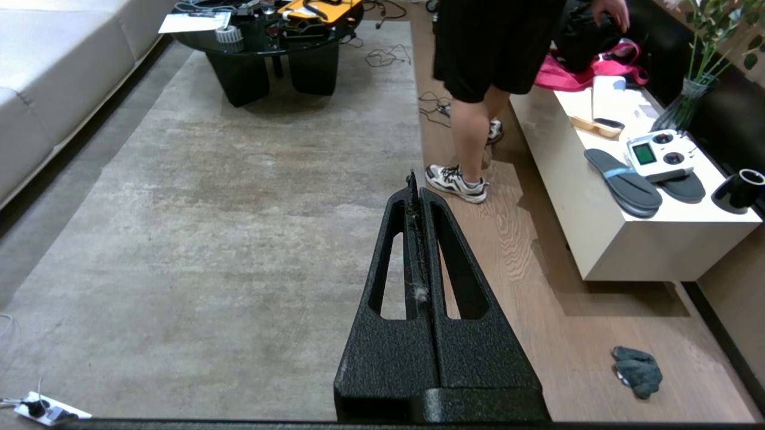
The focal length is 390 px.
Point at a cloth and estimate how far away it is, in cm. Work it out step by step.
Pixel: (638, 372)
Endpoints: (622, 383), (650, 354)
Apparent size = sqrt((650 - 622)**2 + (383 - 354)**2) = 40 px
True size ~ 11.8 cm
Depth = focal length * true size / apparent size = 390 * 11.8 / 40 = 115.0 cm
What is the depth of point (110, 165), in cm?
172.4
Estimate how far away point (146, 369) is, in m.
1.13
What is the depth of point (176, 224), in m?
1.50
